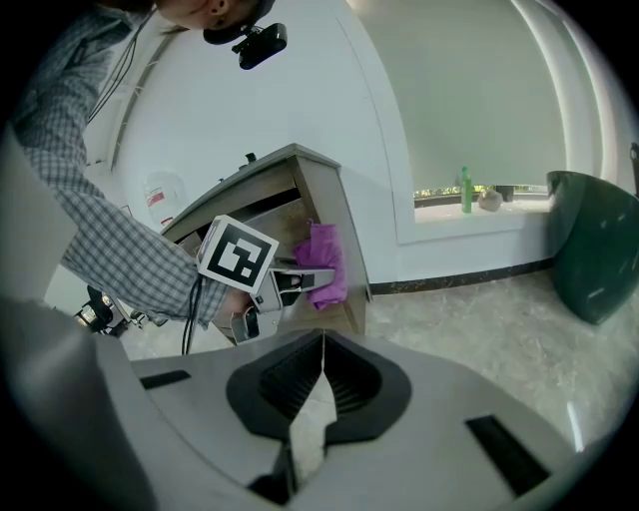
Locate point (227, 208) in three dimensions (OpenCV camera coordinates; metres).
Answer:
(-0.228, -0.117, 0.324)

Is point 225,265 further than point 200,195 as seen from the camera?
No

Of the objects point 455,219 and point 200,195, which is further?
point 200,195

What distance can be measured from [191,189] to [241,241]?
4.172 ft

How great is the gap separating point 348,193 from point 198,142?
1.06 m

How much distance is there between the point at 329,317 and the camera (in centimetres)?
40.9

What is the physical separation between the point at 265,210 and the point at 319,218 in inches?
4.85

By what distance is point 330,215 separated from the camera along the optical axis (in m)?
0.38

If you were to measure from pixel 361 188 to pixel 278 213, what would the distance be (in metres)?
0.52

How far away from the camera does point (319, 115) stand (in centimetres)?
53.9

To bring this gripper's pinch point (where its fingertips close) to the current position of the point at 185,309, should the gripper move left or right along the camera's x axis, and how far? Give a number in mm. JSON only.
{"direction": "left", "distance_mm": 150}

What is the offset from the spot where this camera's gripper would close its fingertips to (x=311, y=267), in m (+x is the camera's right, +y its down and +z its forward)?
(-0.007, -0.036, 0.112)

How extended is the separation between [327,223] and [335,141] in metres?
0.52

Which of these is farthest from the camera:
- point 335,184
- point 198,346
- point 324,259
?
point 198,346

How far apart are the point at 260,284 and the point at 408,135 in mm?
934

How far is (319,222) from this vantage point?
0.29 meters

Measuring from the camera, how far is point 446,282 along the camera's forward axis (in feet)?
2.51

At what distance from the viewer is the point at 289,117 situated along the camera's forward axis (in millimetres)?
563

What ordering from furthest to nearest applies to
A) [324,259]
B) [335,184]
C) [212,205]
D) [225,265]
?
1. [335,184]
2. [212,205]
3. [324,259]
4. [225,265]

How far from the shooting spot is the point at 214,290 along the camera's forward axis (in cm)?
15.5

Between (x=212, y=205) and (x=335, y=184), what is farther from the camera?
(x=335, y=184)

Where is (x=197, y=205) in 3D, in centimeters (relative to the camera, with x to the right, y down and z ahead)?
(-33.3, -13.8, 32.9)

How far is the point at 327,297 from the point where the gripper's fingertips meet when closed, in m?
0.14

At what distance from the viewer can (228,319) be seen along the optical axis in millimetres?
631

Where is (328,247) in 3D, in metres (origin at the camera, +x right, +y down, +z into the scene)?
(0.013, -0.014, 0.226)

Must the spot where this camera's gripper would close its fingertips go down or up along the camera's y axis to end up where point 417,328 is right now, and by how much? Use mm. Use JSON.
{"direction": "down", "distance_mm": 322}

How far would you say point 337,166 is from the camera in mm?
597
